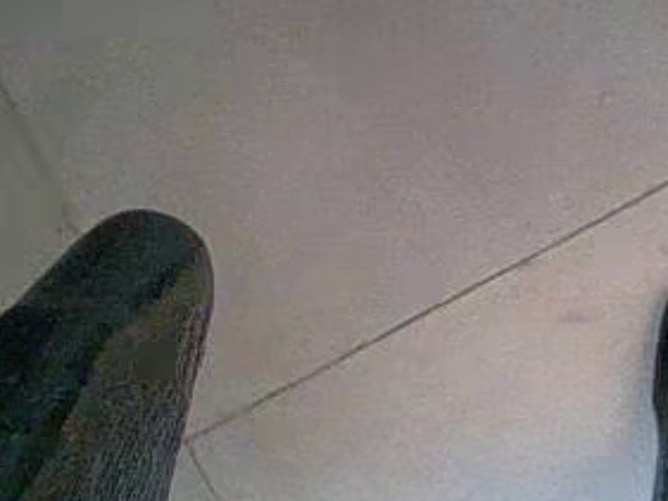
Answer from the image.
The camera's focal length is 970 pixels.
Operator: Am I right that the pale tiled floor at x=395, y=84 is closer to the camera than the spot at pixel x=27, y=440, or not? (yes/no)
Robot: no
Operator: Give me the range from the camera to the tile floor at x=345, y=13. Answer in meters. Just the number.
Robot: 0.641
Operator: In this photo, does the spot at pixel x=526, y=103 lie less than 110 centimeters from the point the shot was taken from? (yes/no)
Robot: yes
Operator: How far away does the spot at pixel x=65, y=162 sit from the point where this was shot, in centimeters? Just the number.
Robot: 70.2
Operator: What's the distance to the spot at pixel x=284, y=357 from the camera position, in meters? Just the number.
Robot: 0.667
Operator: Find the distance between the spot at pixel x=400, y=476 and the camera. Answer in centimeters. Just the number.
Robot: 65.0
